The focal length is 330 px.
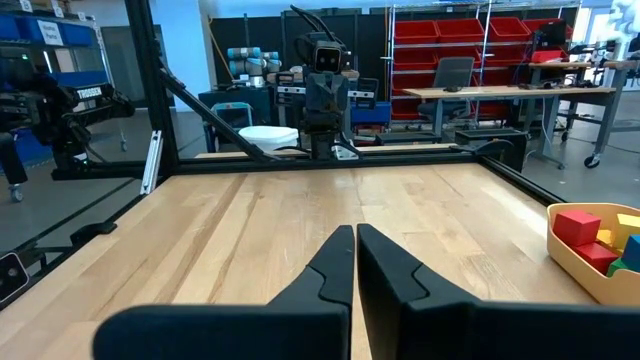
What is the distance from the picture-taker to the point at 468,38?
12.236ft

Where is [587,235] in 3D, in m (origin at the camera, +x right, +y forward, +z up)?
(0.298, 0.361, -0.061)

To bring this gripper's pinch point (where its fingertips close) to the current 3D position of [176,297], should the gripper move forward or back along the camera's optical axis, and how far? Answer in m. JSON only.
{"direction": "forward", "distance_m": 0.251}

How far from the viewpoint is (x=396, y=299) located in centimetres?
6.2

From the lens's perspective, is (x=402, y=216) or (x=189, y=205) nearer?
(x=402, y=216)

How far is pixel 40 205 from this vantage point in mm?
2816

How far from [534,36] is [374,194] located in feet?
13.504

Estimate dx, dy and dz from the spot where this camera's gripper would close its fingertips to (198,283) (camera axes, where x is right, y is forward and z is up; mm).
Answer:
(-155, 272, -102)

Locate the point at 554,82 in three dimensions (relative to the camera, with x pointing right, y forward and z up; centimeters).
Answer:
(255.4, 353.4, 108.3)

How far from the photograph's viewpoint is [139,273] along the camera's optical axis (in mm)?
403

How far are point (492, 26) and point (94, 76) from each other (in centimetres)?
447.4

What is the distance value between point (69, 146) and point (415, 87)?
385.9 cm

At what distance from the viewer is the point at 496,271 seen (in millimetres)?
380

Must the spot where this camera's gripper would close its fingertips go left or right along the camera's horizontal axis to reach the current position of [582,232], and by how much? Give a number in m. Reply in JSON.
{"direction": "right", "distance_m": 0.280}

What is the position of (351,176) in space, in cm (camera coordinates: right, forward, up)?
(6.5, 71.0, 1.1)

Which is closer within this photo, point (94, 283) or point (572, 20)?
point (94, 283)

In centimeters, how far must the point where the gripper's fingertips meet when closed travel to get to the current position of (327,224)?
39.9

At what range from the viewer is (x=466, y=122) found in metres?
3.637

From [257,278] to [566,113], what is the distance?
433.9 cm

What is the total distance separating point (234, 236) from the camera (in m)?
0.483

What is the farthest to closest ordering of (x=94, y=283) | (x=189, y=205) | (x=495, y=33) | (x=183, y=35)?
1. (x=183, y=35)
2. (x=495, y=33)
3. (x=189, y=205)
4. (x=94, y=283)

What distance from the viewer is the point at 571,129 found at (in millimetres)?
3724

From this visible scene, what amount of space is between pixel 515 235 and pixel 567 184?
9.603 feet

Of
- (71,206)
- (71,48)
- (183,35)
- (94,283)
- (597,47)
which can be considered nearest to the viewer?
(94,283)

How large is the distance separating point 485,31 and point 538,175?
1805 millimetres

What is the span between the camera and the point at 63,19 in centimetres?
322.5

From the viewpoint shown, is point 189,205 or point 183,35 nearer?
point 189,205
